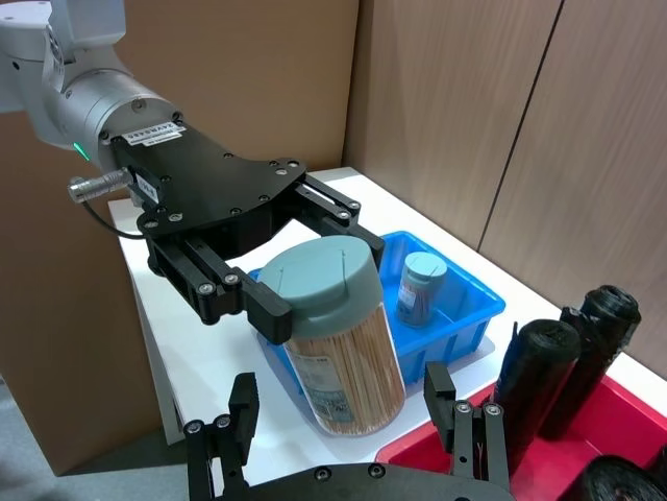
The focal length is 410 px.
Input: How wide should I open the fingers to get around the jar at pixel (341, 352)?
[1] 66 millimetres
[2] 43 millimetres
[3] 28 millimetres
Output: 2
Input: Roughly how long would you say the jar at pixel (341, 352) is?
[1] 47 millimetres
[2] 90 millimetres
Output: 2
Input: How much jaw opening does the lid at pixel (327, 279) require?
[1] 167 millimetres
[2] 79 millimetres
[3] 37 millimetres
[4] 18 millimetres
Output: 3
